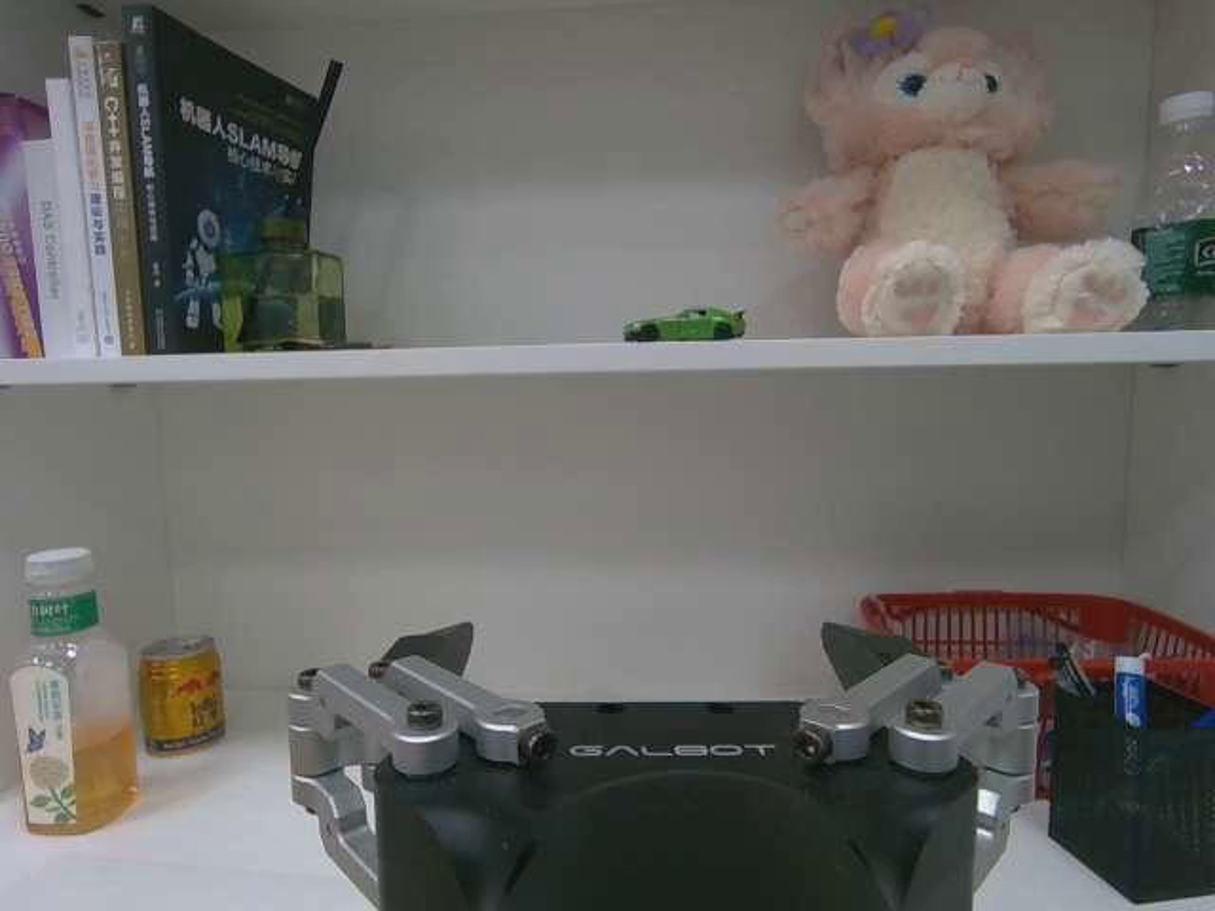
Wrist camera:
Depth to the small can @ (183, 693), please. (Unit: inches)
Its depth is about 25.6in.
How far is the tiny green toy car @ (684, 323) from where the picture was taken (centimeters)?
Depth: 49.7cm.
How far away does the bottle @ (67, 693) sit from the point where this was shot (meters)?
Looks like 0.526m.
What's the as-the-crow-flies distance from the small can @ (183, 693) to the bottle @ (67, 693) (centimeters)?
Straight line: 12.9cm.
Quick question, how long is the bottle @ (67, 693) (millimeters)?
That's around 208mm.
